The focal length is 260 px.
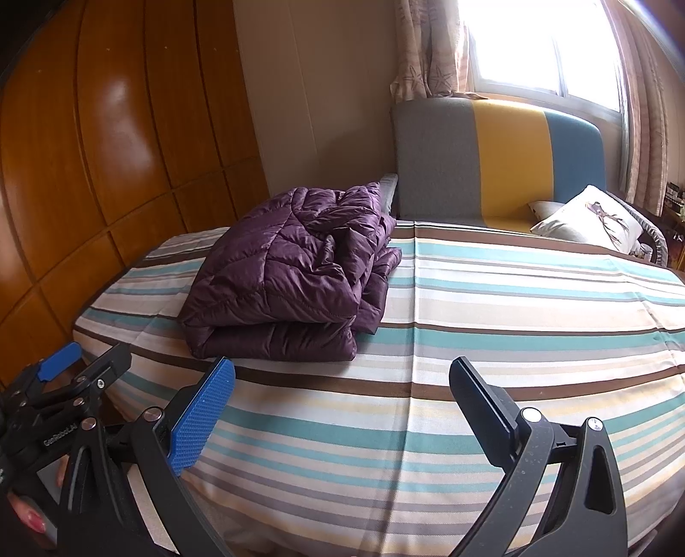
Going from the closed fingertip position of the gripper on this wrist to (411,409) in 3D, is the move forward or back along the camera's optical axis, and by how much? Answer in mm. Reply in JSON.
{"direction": "forward", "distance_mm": 82}

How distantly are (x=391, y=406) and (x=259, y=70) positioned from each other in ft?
6.285

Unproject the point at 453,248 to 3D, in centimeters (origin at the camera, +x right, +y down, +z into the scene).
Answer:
(18.7, -6.2, 41.3)

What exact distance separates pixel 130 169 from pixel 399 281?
1.197m

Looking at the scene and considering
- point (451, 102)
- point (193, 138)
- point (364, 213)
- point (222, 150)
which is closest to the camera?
point (364, 213)

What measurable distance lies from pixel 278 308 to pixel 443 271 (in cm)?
24.7

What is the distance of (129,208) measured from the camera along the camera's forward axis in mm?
836

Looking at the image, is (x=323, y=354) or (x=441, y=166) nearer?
(x=323, y=354)

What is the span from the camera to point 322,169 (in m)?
1.516

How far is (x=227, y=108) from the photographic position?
124.2 centimetres

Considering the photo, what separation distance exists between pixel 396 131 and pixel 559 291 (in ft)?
3.227

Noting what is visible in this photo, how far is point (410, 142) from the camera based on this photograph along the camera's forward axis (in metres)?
0.981

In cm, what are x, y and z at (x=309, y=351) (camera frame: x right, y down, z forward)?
(-3.4, 6.9, 26.8)

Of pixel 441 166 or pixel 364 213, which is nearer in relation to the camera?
pixel 364 213

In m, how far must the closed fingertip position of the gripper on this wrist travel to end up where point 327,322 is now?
0.140

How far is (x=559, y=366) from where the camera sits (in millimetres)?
199

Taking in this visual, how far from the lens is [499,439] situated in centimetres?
6.3

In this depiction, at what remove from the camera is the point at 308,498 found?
6.04 inches

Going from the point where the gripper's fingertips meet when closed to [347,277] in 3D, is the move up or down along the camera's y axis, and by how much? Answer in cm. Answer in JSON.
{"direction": "up", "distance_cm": 4.4}

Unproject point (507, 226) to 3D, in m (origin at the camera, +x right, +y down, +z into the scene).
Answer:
(0.644, -0.227, 0.863)

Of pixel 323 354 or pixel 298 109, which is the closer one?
pixel 323 354

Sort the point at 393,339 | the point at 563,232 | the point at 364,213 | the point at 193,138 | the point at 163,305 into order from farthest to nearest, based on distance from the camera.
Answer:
the point at 193,138 → the point at 563,232 → the point at 163,305 → the point at 364,213 → the point at 393,339

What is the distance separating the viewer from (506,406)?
0.228 feet

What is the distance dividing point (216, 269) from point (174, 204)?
1.099 metres

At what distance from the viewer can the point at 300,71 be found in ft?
3.893

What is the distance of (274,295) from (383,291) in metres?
0.130

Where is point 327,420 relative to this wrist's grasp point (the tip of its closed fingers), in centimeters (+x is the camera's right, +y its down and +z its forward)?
(-1.4, 8.5, 8.5)
